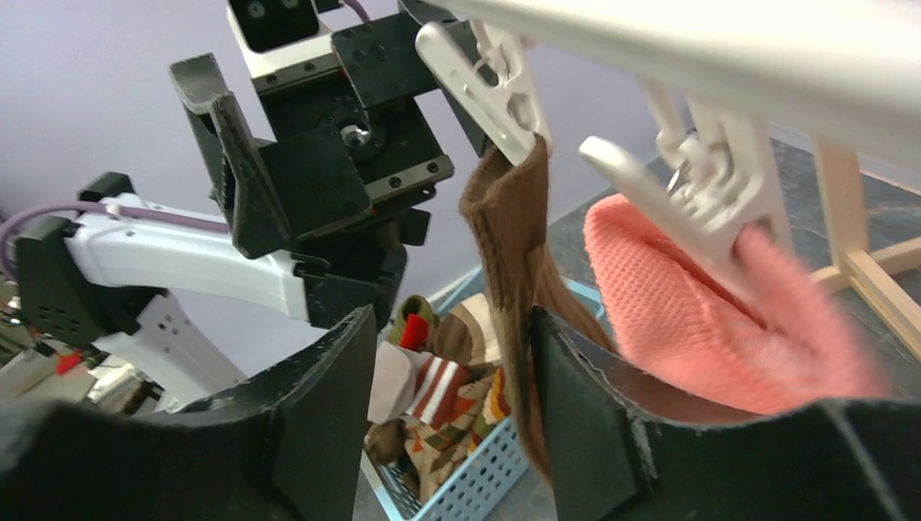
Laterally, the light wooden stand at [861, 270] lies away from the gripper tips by 13.4 inches right.
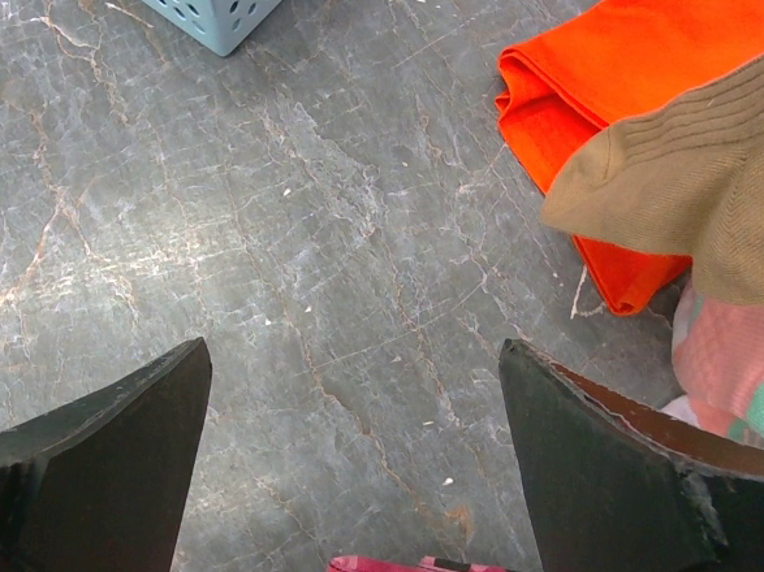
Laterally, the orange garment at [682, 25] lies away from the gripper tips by 8.0 inches right.
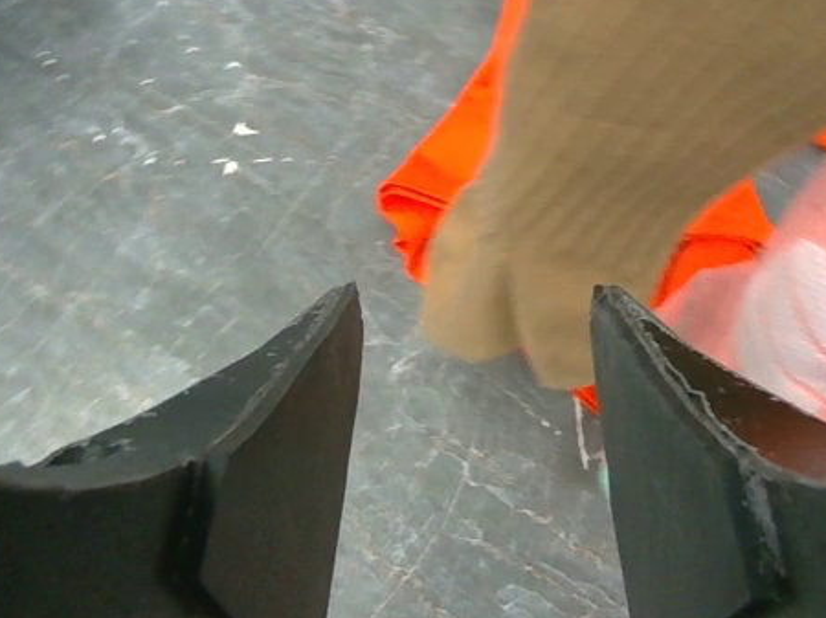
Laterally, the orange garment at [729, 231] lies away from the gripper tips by 4.8 inches right.
